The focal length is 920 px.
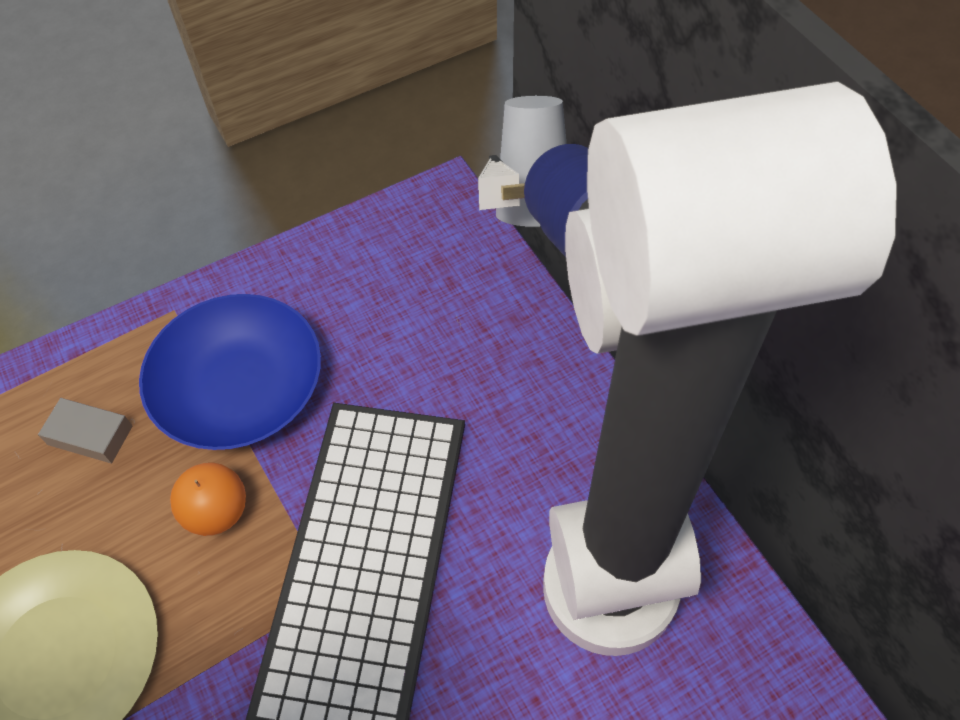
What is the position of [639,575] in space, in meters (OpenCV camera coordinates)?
(0.116, 0.156, 0.668)

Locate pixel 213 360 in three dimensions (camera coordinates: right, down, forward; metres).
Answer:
(-0.269, 0.001, 0.929)

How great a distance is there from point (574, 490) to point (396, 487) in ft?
0.540

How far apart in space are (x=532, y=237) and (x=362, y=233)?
273 mm

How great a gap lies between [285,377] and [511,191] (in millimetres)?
336

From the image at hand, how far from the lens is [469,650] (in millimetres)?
780

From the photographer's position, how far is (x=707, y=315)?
0.365 m

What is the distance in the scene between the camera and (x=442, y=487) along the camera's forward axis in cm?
84.3

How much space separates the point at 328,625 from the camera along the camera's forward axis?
77.7 cm

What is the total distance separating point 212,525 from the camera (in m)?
0.800

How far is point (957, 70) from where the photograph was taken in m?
2.314

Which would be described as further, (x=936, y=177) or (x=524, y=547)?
(x=524, y=547)

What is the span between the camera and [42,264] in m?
2.054

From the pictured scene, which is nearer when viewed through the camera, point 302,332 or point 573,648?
point 573,648

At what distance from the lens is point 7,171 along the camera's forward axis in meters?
2.201

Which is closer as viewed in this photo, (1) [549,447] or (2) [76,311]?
(1) [549,447]

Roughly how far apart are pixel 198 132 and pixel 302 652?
1.774 meters

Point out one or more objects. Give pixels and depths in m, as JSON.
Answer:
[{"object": "bowl", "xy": [229, 371], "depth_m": 0.922}, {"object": "box", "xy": [85, 430], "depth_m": 0.868}]
